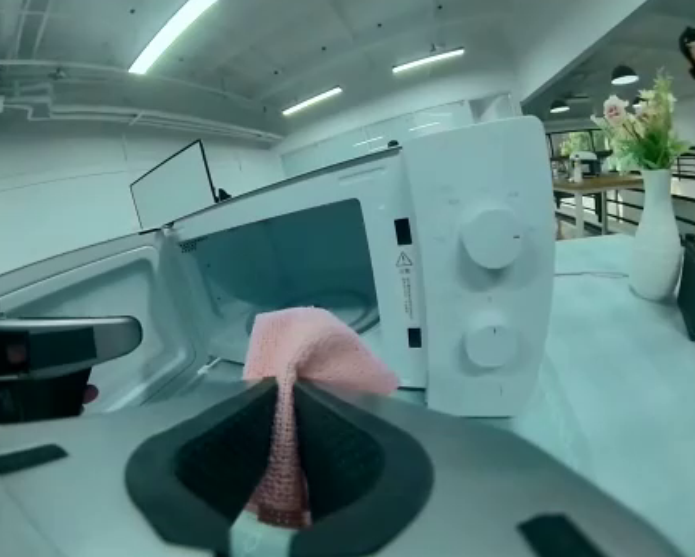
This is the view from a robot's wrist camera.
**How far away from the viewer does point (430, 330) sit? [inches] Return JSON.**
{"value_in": 8.0}

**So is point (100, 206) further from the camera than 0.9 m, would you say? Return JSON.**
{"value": true}

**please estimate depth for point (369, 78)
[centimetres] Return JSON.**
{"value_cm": 436.6}

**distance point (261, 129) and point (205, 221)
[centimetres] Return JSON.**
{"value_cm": 562.7}

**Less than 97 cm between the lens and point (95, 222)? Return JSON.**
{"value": false}

